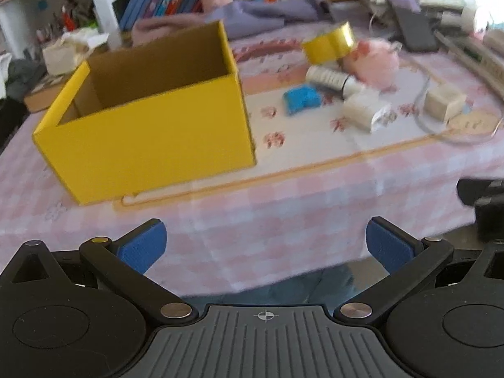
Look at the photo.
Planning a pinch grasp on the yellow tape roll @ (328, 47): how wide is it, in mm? I'd say 44 millimetres.
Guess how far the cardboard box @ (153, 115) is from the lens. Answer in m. Estimated at 0.288 metres.
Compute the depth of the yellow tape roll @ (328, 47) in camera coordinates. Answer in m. Its depth is about 0.454 metres.
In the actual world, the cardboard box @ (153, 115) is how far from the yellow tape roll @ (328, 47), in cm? I get 29.4 centimetres.
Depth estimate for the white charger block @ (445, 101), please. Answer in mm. About 359 millimetres from the camera.
